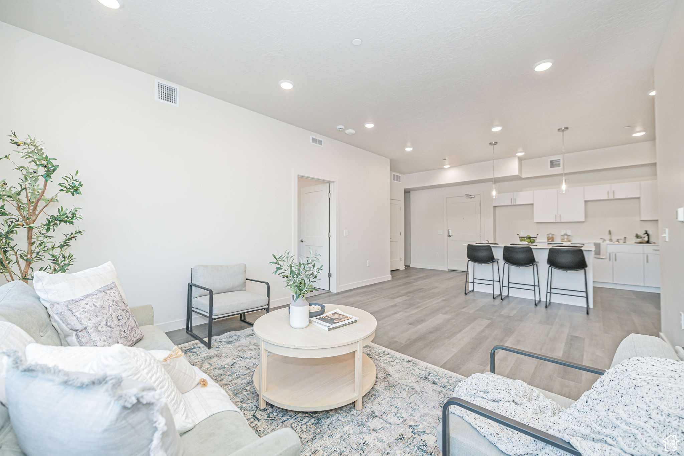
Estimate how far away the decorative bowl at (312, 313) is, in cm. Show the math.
Opposite edges: (289, 309), (325, 309)
Physical size ≈ 28.9 cm
Size in pixels = 325 - 289 = 36 px
Focal length ≈ 280 px
Depth = focal length * physical size / size in pixels = 280 * 28.9 / 36 = 224.8 cm
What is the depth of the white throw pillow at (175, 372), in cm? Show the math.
Opposite edges: (149, 351), (207, 385)
Physical size ≈ 31.1 cm
Size in pixels = sqrt((207 - 149)^2 + (385 - 351)^2) = 67 px
Depth = focal length * physical size / size in pixels = 280 * 31.1 / 67 = 130.0 cm
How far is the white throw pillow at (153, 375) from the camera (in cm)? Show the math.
Opposite edges: (95, 357), (194, 423)
Physical size ≈ 39.8 cm
Size in pixels = sqrt((194 - 95)^2 + (423 - 357)^2) = 119 px
Depth = focal length * physical size / size in pixels = 280 * 39.8 / 119 = 93.6 cm
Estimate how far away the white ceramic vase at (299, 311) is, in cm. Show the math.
Opposite edges: (294, 293), (295, 328)
Physical size ≈ 24.9 cm
Size in pixels = sqrt((295 - 294)^2 + (328 - 293)^2) = 35 px
Depth = focal length * physical size / size in pixels = 280 * 24.9 / 35 = 199.2 cm
